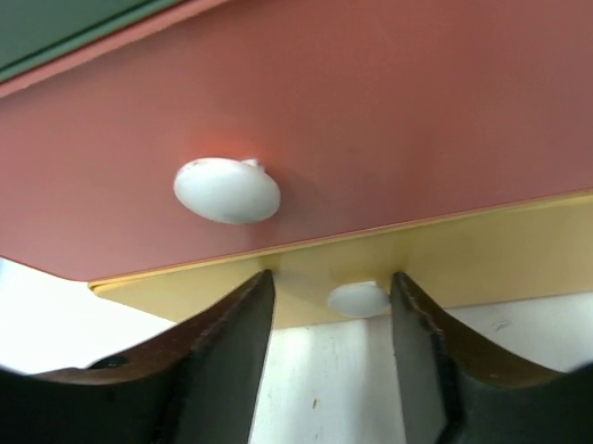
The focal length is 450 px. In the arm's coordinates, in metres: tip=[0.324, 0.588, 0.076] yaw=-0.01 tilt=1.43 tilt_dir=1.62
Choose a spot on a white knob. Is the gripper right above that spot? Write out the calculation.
White knob: pixel (359, 298)
Going straight down, the gripper lands at: (332, 282)
Error right in the picture: about 0.008 m
Error up in the picture: about -0.004 m
Picture right, in the arm's axes = (cos(yaw), sin(yaw)) = (cos(-0.01), sin(-0.01)) = (1.000, -0.010)
Picture up, in the arm's axes = (-sin(yaw), cos(yaw)) = (0.010, 1.000)
Move = error right * picture right + error up * picture up = 0.008 * (1.000, -0.010) + (-0.004) * (0.010, 1.000) = (0.008, -0.004) m
Goal = tip + move = (0.324, 0.588) + (0.008, -0.004) = (0.332, 0.584) m
Distance to move = sqrt(0.008^2 + (-0.004)^2) = 0.009 m
Lined up (within 0.02 m)? 0.009 < 0.02, so yes
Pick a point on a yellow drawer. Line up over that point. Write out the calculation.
Yellow drawer: pixel (556, 239)
Going straight down, the gripper lands at: (332, 282)
Error right in the picture: about 0.069 m
Error up in the picture: about -0.002 m
Picture right, in the arm's axes = (cos(yaw), sin(yaw)) = (cos(-0.01), sin(-0.01)) = (1.000, -0.010)
Picture up, in the arm's axes = (-sin(yaw), cos(yaw)) = (0.010, 1.000)
Move = error right * picture right + error up * picture up = 0.069 * (1.000, -0.010) + (-0.002) * (0.010, 1.000) = (0.069, -0.003) m
Goal = tip + move = (0.324, 0.588) + (0.069, -0.003) = (0.393, 0.585) m
Distance to move = sqrt(0.069^2 + (-0.003)^2) = 0.069 m
Already lined up (within 0.02 m)? 0.069 >= 0.02, so no
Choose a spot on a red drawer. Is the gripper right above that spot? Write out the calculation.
Red drawer: pixel (442, 90)
Going straight down, the gripper lands at: (332, 282)
Error right in the picture: about 0.052 m
Error up in the picture: about -0.006 m (measured in the arm's xy plane; from this camera angle, the point appears above the landing spot)
Picture right, in the arm's axes = (cos(yaw), sin(yaw)) = (cos(-0.01), sin(-0.01)) = (1.000, -0.010)
Picture up, in the arm's axes = (-sin(yaw), cos(yaw)) = (0.010, 1.000)
Move = error right * picture right + error up * picture up = 0.052 * (1.000, -0.010) + (-0.006) * (0.010, 1.000) = (0.052, -0.007) m
Goal = tip + move = (0.324, 0.588) + (0.052, -0.007) = (0.376, 0.581) m
Distance to move = sqrt(0.052^2 + (-0.007)^2) = 0.052 m
Lined up (within 0.02 m)? 0.052 >= 0.02, so no
